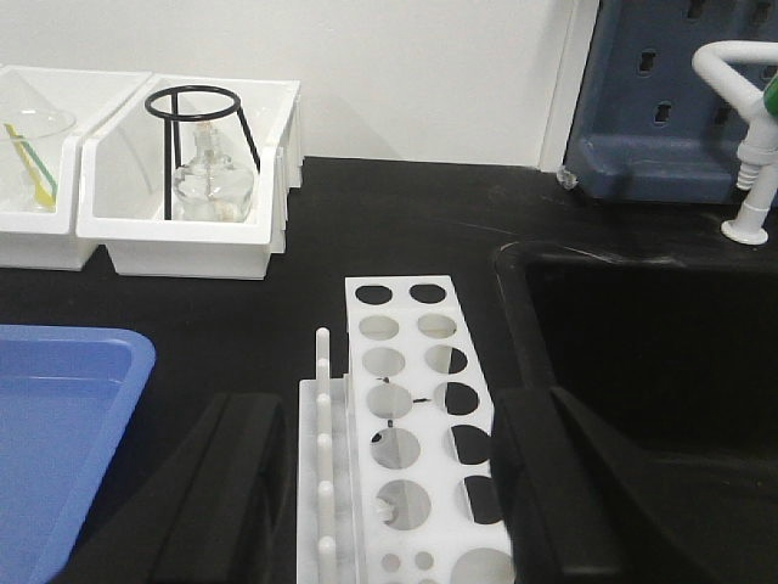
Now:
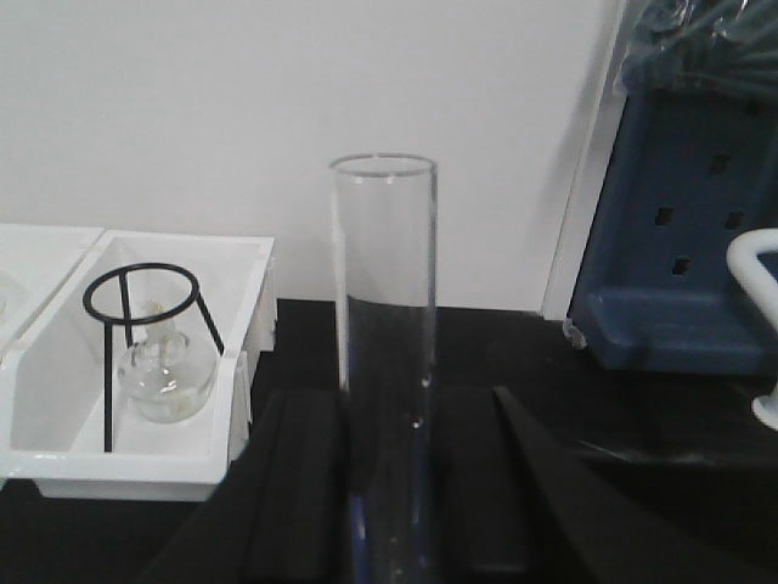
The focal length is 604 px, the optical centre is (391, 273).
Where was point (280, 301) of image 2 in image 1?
[304, 155]
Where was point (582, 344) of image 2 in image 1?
[573, 183]
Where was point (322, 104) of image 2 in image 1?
out of view
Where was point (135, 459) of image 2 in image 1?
[193, 224]
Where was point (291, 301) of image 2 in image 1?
[313, 157]
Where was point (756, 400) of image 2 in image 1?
[725, 223]
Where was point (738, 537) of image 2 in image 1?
[706, 336]
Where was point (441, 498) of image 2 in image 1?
on the gripper
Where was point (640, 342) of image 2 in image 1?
[623, 171]
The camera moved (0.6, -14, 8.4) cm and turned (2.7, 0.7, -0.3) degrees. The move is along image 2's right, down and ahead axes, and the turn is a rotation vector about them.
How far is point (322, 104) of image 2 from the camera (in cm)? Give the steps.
Match in image 1: out of view, so can't triangulate
Estimated depth: about 56.5 cm
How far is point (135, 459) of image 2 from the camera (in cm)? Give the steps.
Match in image 1: (193, 224)
Lens distortion: small
With the camera's turn undone = (193, 224) rotated by (-2.7, -0.7, 0.3) degrees = (186, 251)
Disparity in y = 251 - 459 = -208 px
Pixels from centre = 251 - 273 = -22 px
Depth = (focal length * move down - pixels from centre * move ahead) / disparity = (604 * (-14) - (-22) * 8.4) / (-208) = (-8456 - (-184.8)) / (-208) = -8271.2 / (-208) = 39.8 cm
